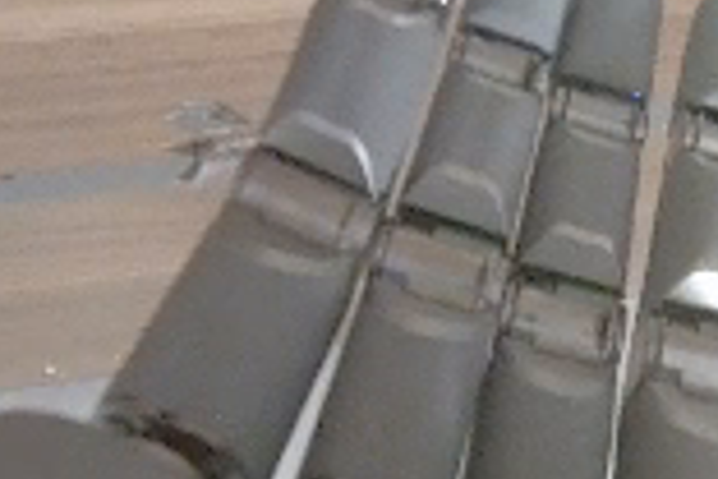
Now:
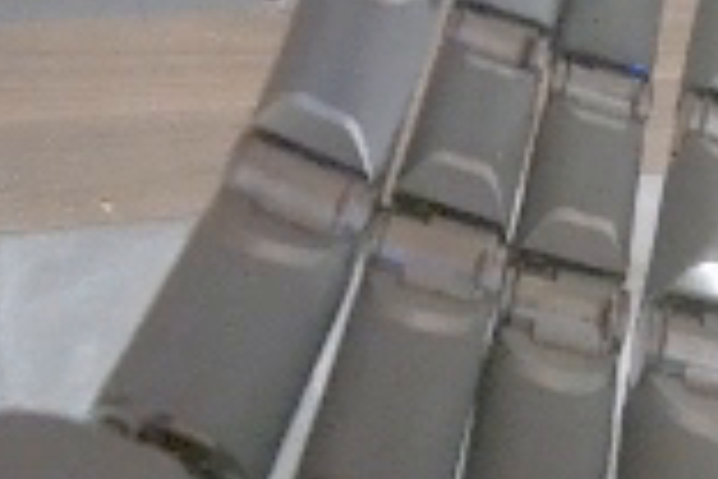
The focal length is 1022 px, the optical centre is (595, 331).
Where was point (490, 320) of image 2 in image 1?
moved
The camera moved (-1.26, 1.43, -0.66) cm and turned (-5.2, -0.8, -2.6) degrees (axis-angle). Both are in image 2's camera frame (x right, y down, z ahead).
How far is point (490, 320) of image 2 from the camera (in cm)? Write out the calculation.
Match in image 1: it moved, so can't triangulate
Estimated depth ≈ 10.7 cm
